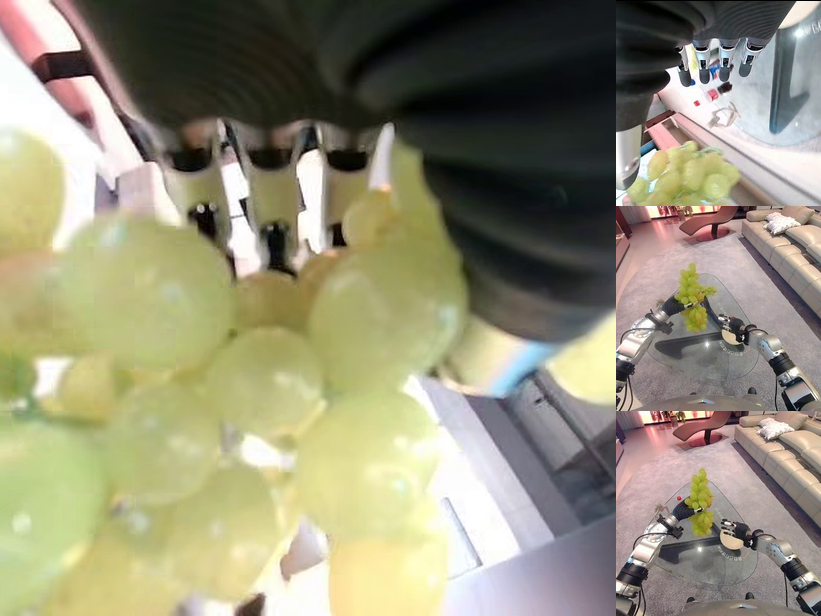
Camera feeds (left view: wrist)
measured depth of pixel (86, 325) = 3 in
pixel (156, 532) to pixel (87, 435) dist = 1 in
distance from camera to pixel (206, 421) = 3 in
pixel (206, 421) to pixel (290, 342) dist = 1 in
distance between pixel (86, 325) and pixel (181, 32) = 2 in
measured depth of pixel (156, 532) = 3 in
